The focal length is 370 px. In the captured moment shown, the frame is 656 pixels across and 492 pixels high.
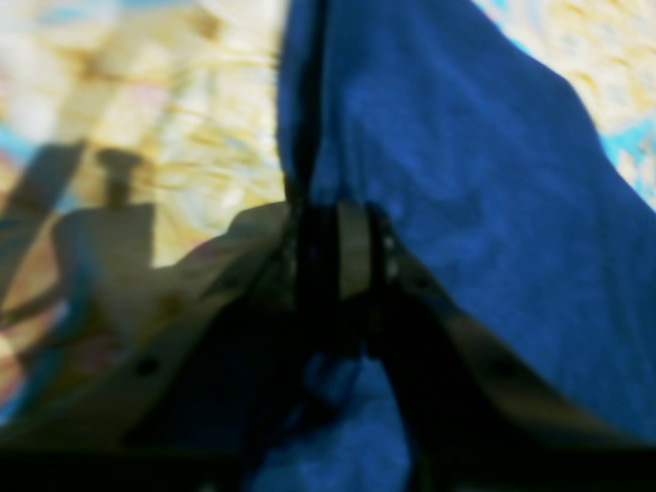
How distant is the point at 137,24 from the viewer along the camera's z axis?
0.089m

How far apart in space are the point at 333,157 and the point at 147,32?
0.058m

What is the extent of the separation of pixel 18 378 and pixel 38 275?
24 millimetres

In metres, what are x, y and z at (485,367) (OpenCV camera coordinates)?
(0.027, 0.021, 0.062)

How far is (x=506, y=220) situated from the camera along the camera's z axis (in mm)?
141

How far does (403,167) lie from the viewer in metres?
0.128

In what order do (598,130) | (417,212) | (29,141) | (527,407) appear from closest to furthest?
1. (527,407)
2. (29,141)
3. (417,212)
4. (598,130)

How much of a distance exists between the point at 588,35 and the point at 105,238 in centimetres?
19.2

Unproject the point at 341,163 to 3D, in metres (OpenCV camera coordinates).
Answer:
(0.004, -0.026, 0.119)

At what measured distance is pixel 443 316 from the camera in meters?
0.073

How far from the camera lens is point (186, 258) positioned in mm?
94

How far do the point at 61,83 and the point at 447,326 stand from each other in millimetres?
98

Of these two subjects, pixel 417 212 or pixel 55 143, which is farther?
pixel 417 212

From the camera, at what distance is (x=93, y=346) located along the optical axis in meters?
0.086

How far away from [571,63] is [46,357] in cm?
20.3

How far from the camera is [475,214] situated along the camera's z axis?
0.449 ft

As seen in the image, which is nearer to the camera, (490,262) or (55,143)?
(55,143)

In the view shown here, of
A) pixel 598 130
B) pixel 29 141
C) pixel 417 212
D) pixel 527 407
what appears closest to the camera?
pixel 527 407

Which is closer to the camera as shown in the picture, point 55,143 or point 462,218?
point 55,143

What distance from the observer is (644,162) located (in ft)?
0.541

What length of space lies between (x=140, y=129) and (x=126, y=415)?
69 millimetres

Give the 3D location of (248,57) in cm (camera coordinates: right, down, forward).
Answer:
(-2.2, -5.2, 10.4)

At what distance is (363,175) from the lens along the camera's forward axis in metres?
0.122
